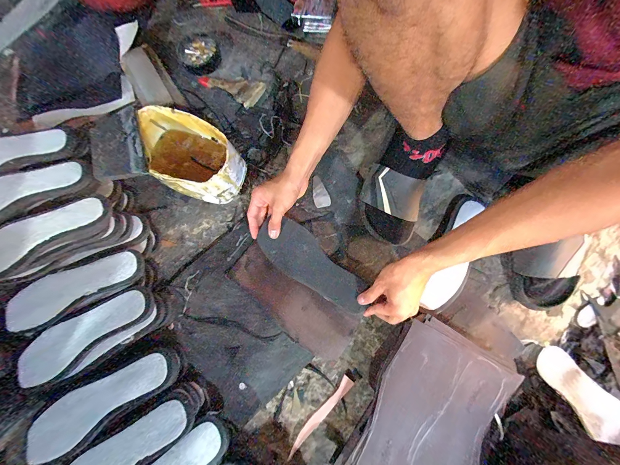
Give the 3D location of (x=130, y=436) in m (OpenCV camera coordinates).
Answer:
(-0.276, 0.313, 0.402)

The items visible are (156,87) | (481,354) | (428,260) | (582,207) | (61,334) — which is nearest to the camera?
(582,207)

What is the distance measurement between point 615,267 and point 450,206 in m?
0.337

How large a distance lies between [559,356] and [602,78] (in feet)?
1.529

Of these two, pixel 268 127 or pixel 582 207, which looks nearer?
pixel 582 207

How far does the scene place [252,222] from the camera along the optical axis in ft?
1.611

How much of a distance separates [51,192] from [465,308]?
2.511 ft

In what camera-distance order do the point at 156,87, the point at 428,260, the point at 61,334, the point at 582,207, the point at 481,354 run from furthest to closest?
the point at 156,87 > the point at 61,334 > the point at 481,354 > the point at 428,260 > the point at 582,207

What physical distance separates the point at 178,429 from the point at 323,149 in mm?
503

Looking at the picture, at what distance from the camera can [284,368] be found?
0.472 meters

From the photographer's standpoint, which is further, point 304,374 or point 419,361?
point 304,374

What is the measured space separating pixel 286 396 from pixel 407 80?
50.7cm

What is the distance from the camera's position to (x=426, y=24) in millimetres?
186

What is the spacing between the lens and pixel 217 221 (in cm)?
55.2

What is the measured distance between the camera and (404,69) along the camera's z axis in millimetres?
222

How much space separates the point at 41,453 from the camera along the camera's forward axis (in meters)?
0.404

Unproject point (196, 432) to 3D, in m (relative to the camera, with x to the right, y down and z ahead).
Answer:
(-0.176, 0.310, 0.406)

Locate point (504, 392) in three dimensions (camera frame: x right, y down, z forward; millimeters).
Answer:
(304, 249, 409)

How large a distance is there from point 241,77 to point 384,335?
0.646m

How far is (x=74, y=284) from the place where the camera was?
0.472 m

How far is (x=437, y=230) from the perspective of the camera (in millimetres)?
504

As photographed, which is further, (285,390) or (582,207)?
(285,390)

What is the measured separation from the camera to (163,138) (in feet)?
1.754
